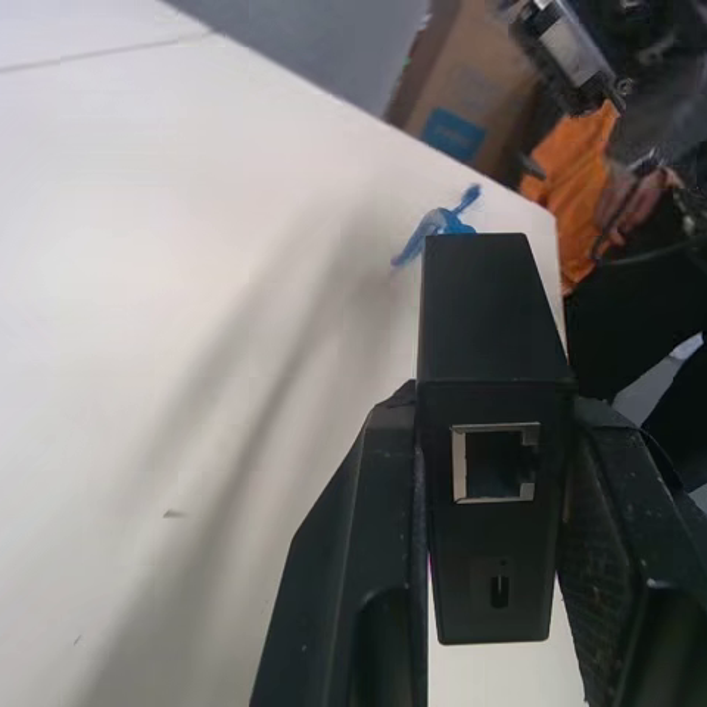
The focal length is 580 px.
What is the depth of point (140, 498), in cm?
20.7
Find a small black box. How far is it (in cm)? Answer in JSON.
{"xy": [494, 376], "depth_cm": 7.7}
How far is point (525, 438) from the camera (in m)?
0.079
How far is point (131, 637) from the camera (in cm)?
17.4
